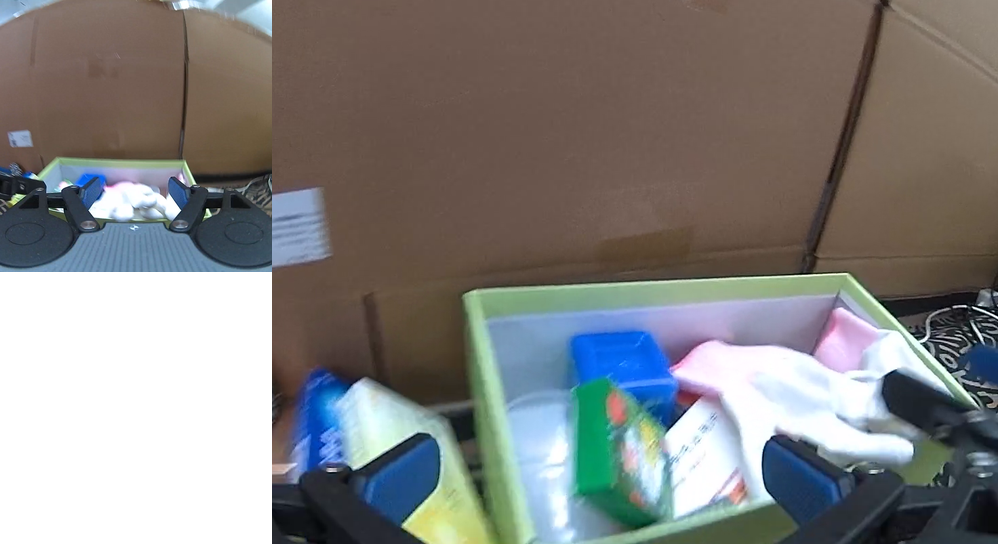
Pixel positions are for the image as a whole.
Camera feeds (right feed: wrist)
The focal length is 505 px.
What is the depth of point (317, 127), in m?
0.20
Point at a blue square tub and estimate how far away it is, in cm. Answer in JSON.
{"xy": [621, 354], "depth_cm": 29.7}
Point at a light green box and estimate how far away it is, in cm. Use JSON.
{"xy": [645, 543], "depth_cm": 16.6}
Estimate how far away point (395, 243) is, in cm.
25.0
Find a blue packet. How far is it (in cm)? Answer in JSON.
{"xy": [316, 411], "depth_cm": 23.3}
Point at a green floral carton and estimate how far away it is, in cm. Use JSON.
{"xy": [621, 458], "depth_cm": 20.9}
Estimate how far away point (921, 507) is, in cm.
7.7
